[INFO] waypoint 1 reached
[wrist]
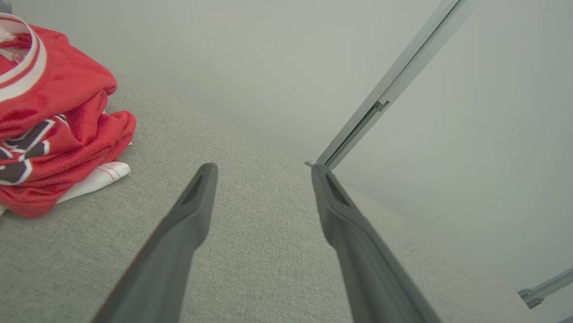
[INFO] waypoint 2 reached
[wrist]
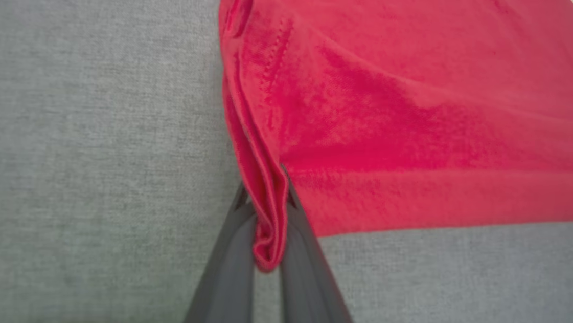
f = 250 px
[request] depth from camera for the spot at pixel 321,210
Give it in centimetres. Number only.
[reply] 11.8
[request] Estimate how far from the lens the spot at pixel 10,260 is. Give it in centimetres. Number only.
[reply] 8.4
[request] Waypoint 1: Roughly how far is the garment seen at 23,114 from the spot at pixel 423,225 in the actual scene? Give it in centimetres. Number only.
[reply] 102.0
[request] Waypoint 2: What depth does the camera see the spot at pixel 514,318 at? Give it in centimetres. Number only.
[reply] 14.0
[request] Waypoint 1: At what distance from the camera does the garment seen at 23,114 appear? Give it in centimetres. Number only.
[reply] 14.8
